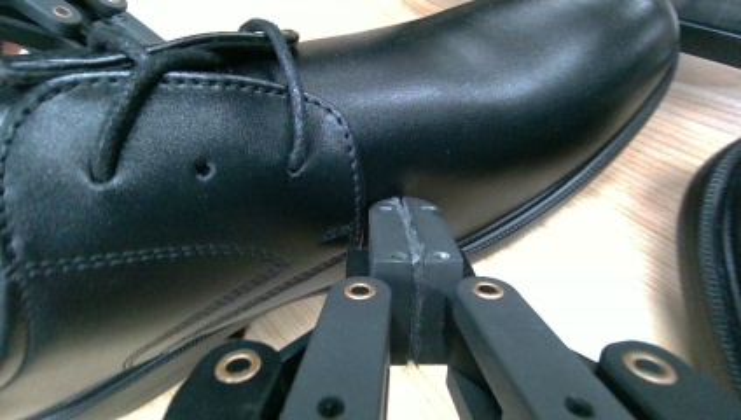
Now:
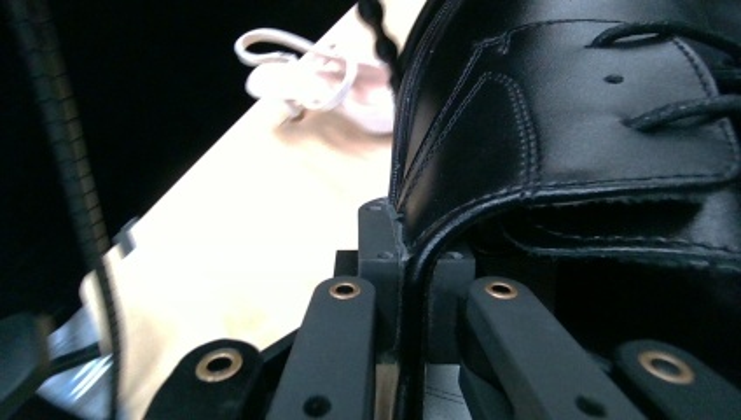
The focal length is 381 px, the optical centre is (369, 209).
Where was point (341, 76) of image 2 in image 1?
out of view
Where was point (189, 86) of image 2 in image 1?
out of view
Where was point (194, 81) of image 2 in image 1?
out of view
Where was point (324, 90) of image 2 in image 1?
out of view
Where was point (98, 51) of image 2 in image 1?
out of view
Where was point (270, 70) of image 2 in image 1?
out of view
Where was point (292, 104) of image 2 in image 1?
out of view
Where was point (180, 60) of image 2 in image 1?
out of view
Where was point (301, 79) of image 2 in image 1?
out of view
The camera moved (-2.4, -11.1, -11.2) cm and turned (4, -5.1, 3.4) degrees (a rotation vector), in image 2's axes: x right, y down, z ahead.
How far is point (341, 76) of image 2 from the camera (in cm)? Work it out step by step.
Match in image 1: out of view, so can't triangulate
Depth ≈ 40.6 cm
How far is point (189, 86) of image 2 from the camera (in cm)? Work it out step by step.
Match in image 1: out of view, so can't triangulate
Depth ≈ 93.3 cm
